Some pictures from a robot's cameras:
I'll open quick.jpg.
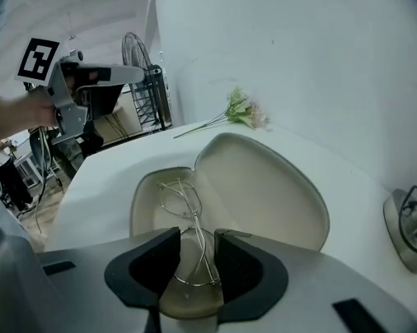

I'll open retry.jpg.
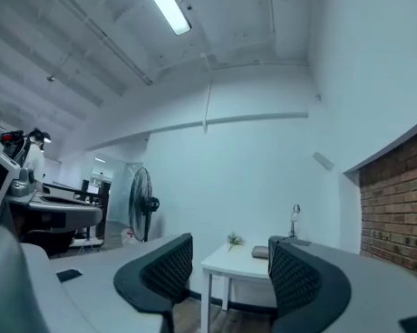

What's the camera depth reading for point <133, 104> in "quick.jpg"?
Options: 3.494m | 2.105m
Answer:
2.105m
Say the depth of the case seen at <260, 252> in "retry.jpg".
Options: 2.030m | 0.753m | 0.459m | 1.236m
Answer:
0.753m
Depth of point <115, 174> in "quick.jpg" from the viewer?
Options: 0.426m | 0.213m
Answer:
0.213m
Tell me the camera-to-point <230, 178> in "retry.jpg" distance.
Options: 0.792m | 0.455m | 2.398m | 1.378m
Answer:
1.378m
